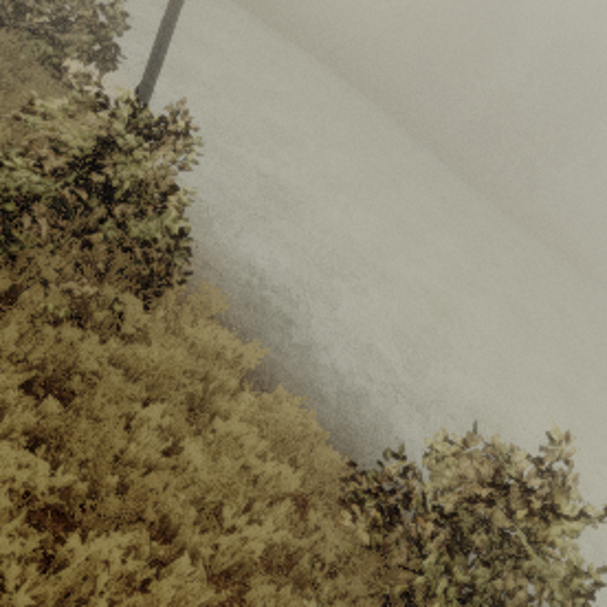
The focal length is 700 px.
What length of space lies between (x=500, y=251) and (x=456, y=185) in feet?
27.6

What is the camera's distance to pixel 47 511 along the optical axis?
606 cm

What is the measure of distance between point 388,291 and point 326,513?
29.9ft

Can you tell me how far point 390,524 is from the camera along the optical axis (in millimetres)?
6416

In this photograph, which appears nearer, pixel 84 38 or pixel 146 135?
pixel 146 135

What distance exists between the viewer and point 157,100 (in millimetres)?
15720

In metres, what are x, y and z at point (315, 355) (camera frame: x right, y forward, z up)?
(0.28, 11.17, -0.75)

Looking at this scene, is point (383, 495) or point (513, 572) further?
point (383, 495)

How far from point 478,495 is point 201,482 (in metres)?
2.57

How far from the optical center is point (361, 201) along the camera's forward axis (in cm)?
2175

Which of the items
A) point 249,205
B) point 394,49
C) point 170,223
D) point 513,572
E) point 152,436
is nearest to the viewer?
point 513,572

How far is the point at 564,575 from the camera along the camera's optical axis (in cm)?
565

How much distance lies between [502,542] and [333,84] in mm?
34199

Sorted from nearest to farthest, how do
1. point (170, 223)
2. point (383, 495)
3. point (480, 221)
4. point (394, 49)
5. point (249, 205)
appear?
point (383, 495)
point (170, 223)
point (249, 205)
point (480, 221)
point (394, 49)

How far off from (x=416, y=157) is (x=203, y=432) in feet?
108

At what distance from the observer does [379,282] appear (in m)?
16.5

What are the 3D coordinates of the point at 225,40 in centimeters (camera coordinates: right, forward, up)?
(-279, 2676, 1003)

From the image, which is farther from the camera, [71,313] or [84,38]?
[84,38]

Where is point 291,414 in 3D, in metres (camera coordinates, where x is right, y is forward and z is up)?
(-0.06, 8.32, -1.22)

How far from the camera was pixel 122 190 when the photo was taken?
7.00 meters

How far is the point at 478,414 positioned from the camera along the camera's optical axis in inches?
554
